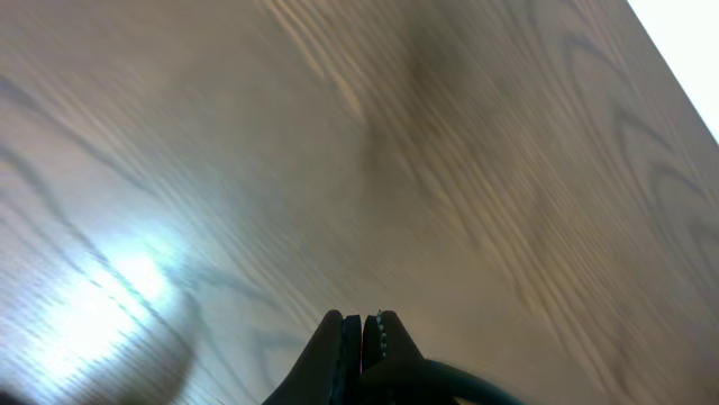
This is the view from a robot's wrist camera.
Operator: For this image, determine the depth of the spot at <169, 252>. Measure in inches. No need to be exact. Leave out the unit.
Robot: 13
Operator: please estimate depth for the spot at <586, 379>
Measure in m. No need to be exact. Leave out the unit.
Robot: 0.45
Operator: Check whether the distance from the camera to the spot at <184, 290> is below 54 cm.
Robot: Yes
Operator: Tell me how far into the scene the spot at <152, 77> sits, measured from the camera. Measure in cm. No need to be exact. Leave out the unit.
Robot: 31
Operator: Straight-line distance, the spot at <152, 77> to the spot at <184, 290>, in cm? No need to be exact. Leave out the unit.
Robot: 19
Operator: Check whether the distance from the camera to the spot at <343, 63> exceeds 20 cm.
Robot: Yes
